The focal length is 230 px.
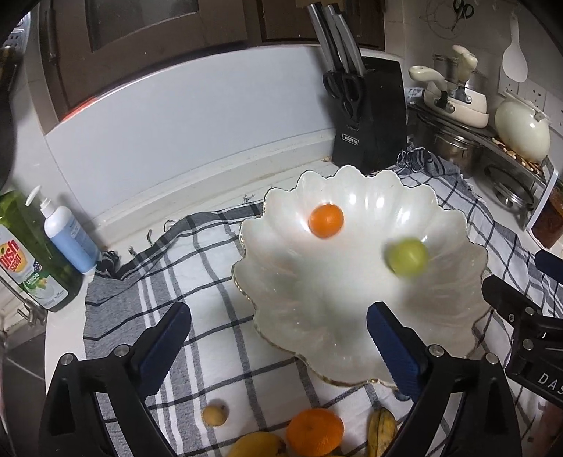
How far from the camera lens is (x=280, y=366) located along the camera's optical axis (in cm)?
19.5

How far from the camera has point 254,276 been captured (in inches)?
8.64

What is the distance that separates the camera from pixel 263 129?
1.280 feet

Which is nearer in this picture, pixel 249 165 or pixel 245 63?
pixel 245 63

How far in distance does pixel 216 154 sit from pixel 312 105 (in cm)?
21.3

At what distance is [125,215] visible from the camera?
334 millimetres

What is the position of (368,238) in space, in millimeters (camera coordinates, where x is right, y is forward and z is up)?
(119, 296, -13)

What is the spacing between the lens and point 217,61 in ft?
0.896

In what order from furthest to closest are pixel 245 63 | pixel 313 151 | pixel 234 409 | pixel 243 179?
pixel 313 151 > pixel 243 179 > pixel 245 63 > pixel 234 409

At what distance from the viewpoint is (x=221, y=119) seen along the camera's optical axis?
1.123 feet

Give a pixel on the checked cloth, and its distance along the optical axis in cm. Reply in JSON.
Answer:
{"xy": [208, 285], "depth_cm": 27.1}

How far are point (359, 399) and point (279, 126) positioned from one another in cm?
43.8

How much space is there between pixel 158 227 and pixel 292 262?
253 mm

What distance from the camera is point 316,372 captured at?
0.132 metres

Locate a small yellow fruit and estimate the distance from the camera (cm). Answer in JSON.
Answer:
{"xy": [215, 414], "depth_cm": 14.6}

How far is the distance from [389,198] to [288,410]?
0.298 metres

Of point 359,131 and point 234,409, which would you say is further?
point 359,131

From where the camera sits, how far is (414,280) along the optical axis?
0.792 ft

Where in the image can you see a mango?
(256, 452)

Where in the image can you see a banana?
(381,432)

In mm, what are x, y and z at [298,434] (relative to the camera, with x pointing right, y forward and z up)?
(14, 121, -160)
